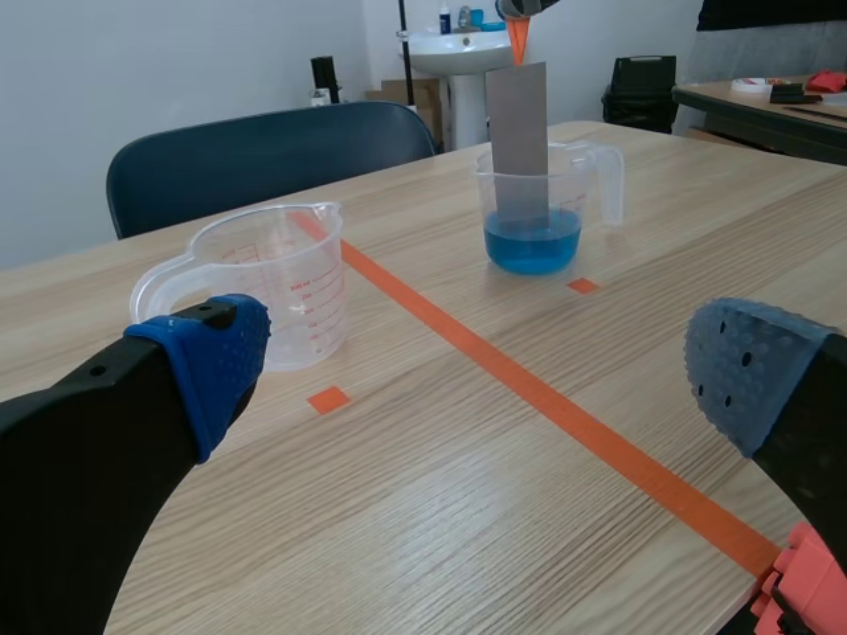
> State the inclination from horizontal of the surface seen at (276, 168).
Approx. 61°
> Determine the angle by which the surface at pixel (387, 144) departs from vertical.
Approx. 33°
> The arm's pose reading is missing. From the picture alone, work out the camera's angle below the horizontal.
Approx. 32°
